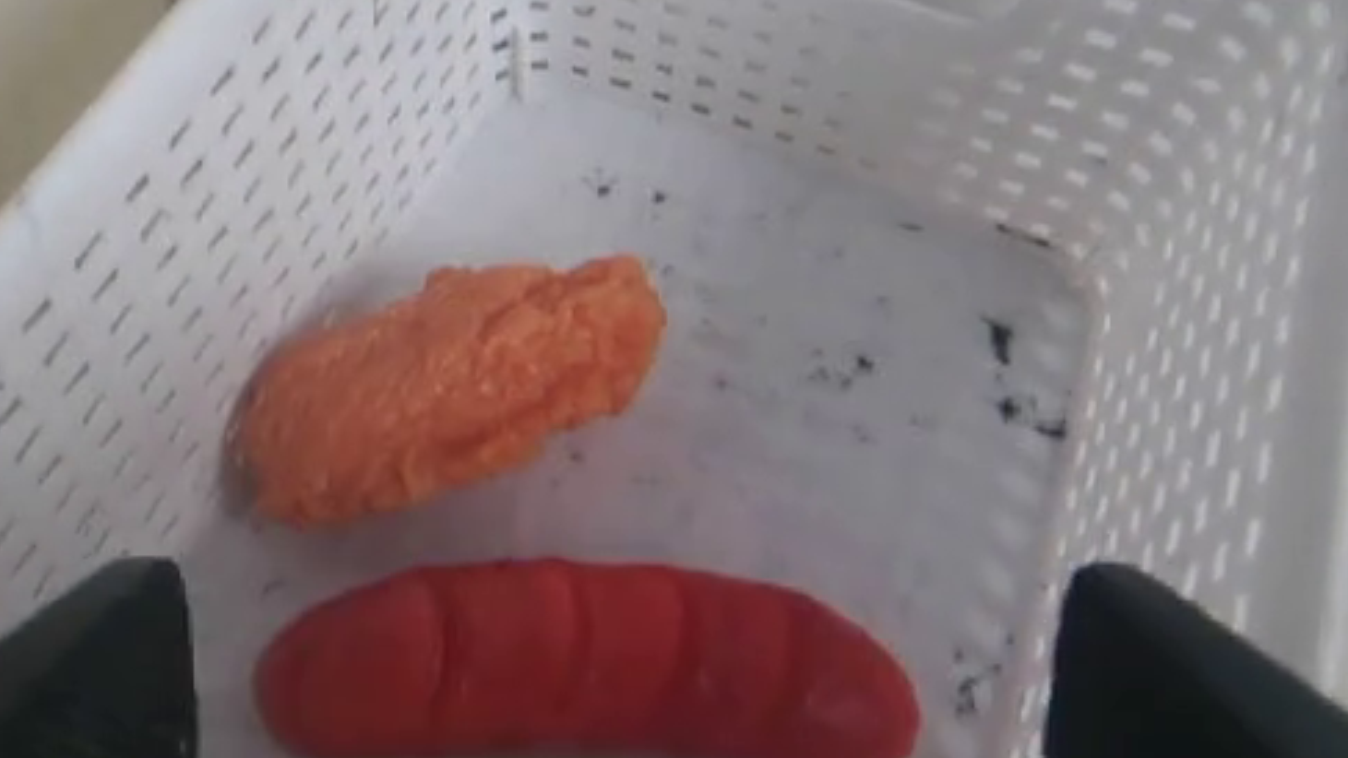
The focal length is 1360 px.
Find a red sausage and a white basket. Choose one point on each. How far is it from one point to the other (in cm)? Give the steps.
Red sausage: at (582, 670), depth ≈ 18.7 cm
White basket: at (1177, 225), depth ≈ 22.8 cm
Difference across the image ≈ 11.6 cm
Depth difference = 22.8 − 18.7 = 4.1 cm
Straight-line distance = √(difference across the image² + depth difference²) = √(11.6² + 4.1²) = 12.3 cm
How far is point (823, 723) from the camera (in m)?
0.193
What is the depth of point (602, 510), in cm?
22.7
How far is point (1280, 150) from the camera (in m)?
0.194
